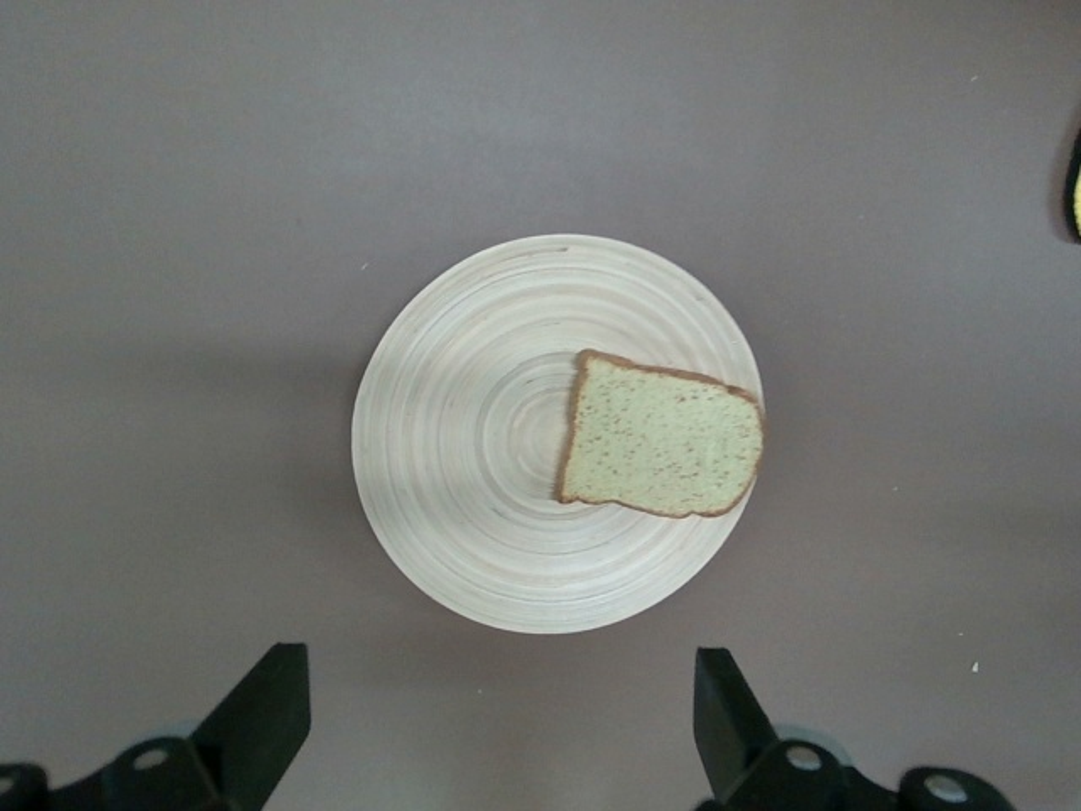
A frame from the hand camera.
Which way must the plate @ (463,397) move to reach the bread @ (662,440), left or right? right
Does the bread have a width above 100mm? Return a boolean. true
